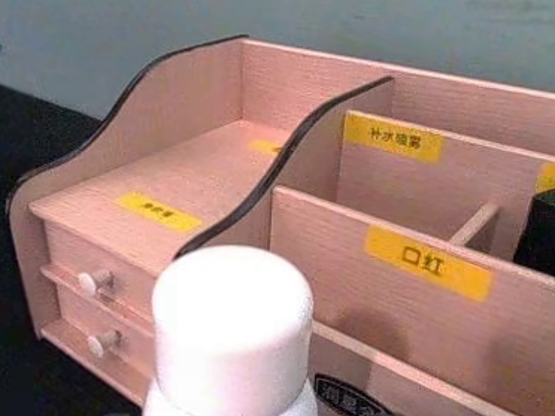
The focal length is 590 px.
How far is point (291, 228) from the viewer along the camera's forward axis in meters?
0.267

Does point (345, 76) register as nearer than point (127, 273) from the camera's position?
No

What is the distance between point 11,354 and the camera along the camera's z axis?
0.308m

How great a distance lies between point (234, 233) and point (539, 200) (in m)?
0.118

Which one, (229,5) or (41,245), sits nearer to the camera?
(41,245)

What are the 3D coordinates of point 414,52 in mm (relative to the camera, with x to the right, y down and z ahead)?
(91, -105, 416)

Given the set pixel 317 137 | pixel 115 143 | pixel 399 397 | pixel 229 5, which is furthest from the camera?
pixel 229 5

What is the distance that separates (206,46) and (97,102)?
0.330m

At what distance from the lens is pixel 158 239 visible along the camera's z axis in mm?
264

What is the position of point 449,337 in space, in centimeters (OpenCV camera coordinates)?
(6.8, 5.2, 23.8)

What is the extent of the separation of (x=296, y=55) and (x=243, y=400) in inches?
11.08

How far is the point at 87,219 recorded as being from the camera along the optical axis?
0.910 feet

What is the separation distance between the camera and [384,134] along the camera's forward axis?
29.1 centimetres

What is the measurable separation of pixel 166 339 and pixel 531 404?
16.7 centimetres

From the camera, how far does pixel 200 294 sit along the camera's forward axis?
0.409 ft

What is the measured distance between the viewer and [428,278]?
0.765ft

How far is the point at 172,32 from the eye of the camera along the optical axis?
54.4cm

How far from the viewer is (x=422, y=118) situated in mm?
334

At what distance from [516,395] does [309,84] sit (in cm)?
21.7

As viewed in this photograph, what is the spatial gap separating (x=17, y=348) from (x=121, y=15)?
37.7cm

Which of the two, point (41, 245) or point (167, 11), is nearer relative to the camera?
point (41, 245)

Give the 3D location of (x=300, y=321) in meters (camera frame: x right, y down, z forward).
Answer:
(0.005, 0.024, 0.122)

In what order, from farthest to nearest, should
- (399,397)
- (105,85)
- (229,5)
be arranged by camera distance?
(105,85), (229,5), (399,397)
